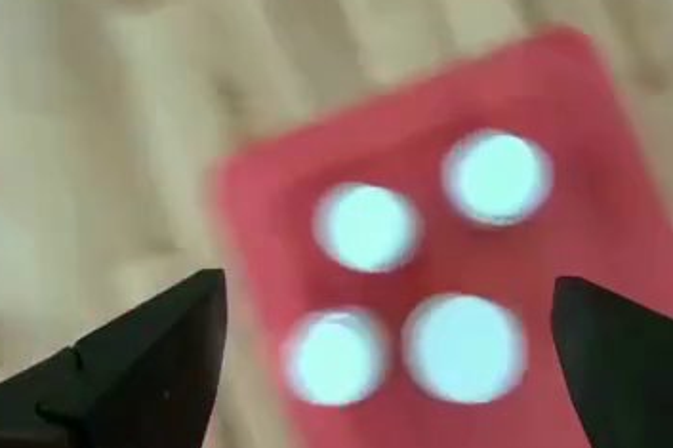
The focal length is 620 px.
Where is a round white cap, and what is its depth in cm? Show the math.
Pixel: (464, 338)
Edge pixels: (465, 296), (465, 403)
Apparent size = 403 - 296 = 107 px
Real size ≈ 4.4 cm
Depth = focal length * real size / apparent size = 620 * 4.4 / 107 = 25.5 cm
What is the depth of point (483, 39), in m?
0.339
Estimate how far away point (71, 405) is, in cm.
6.1
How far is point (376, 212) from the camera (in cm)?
26.6
